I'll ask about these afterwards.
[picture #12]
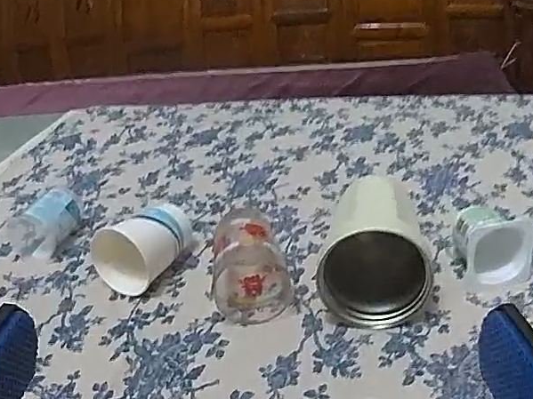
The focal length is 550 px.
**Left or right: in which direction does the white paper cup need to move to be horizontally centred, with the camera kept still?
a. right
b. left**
a

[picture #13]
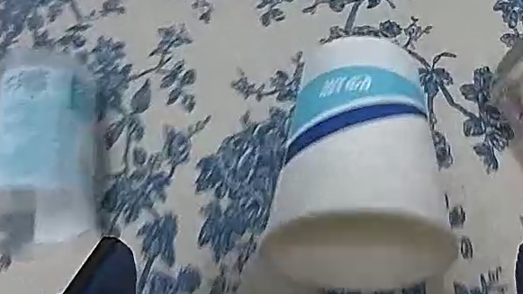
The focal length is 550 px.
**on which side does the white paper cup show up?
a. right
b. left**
a

